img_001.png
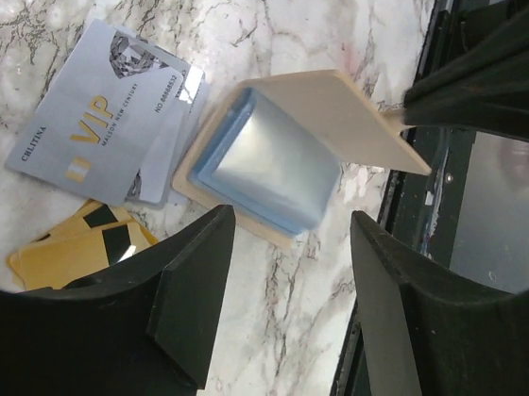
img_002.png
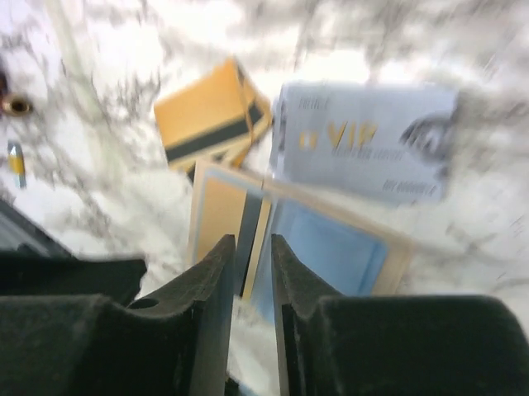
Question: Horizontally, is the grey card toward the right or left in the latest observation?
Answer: Right.

